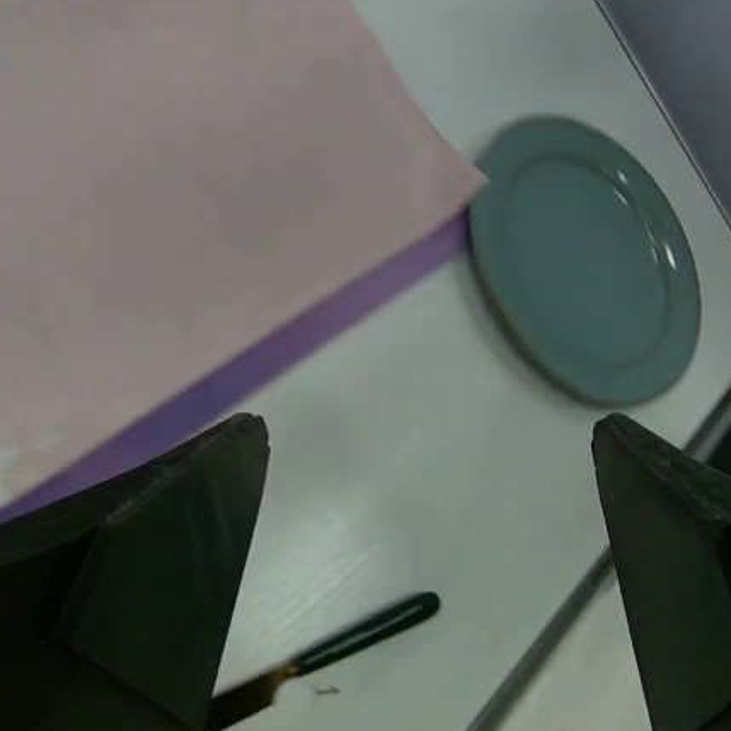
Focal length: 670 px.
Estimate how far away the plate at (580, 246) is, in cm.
48.0
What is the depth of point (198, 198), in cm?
33.7
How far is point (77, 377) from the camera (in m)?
0.28
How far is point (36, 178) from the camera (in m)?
0.29
